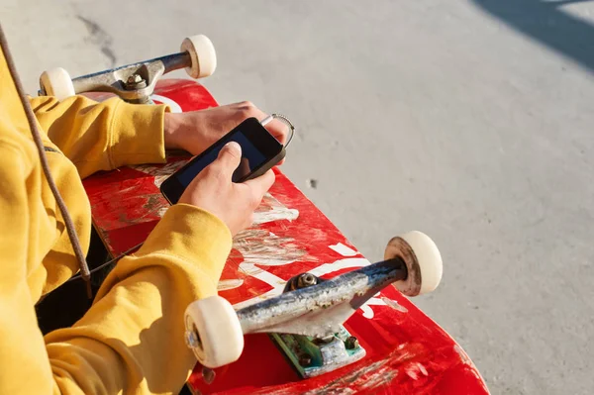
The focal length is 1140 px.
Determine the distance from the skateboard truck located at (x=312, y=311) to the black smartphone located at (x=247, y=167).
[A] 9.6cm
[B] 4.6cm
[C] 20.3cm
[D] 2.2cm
C
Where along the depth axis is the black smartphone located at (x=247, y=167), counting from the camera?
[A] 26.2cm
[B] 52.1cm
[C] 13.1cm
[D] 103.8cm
D
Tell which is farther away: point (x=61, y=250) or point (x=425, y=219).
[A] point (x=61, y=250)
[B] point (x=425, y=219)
B
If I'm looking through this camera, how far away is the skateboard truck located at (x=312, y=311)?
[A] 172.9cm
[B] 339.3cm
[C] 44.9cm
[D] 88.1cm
D
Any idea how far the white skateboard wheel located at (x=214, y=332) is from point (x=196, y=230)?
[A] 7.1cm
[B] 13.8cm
B
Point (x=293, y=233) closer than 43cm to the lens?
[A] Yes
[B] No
B
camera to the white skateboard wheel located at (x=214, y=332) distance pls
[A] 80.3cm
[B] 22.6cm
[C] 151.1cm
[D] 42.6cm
A
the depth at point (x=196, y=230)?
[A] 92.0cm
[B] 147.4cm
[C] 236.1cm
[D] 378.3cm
A
